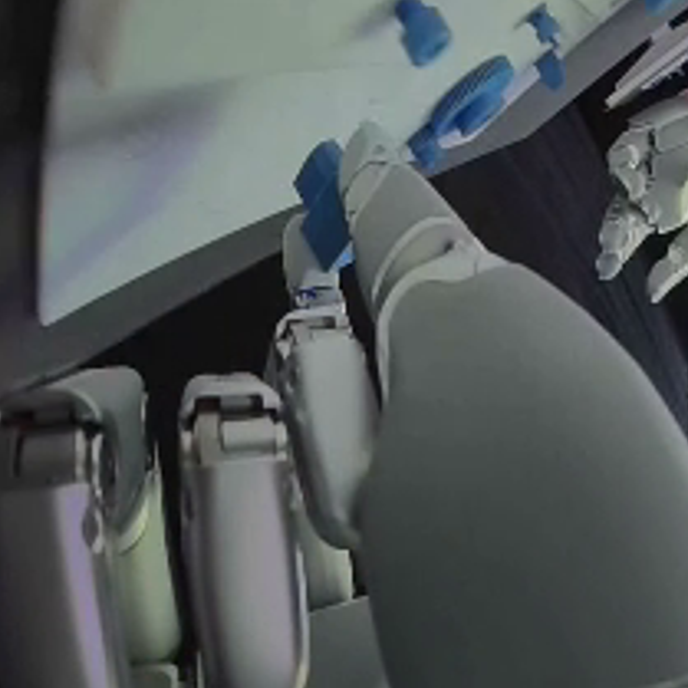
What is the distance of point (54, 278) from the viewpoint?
0.14 m

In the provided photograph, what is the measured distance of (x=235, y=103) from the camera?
130mm

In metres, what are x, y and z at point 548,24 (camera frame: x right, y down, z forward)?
(0.105, -0.139, 0.195)

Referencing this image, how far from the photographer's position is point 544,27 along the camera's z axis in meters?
0.20

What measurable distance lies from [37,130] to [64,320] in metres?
0.12

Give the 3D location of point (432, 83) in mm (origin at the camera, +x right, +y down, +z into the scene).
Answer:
(43, -109, 211)

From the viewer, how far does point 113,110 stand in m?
0.10

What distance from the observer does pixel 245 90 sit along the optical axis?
0.416 feet

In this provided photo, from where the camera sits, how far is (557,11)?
7.82 inches

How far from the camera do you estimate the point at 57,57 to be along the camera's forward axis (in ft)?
0.25

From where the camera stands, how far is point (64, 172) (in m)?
0.10

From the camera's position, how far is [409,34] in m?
0.11

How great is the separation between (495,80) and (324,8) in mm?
183

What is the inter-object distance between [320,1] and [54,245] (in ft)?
0.33

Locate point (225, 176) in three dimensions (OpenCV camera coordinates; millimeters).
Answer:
(-49, -53, 171)
